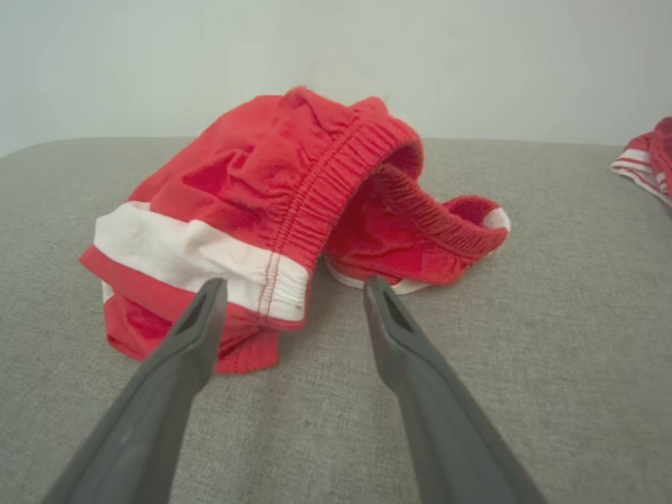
Report the depth difference of the surface at (x=124, y=165) with respect to the surface at (x=187, y=336). In centimetres, please. Digits only.
27.4
Give me the depth of the surface at (x=114, y=227). In centimetres, please. Digits only.
14.8
checking depth order, the surface at (x=466, y=29) or the surface at (x=630, y=408) nearer the camera?
surface at (x=630, y=408)
How far does the camera sit from the surface at (x=56, y=248)? In centimetres, please. Digits only.
23.8
What distance separates the surface at (x=614, y=423) from the camera? In centimetres, please. Digits only.
13.4
How far apart are the surface at (x=630, y=408) and the surface at (x=187, y=336) in real space, point to point? In centimetres, please. Digits only.
17.1
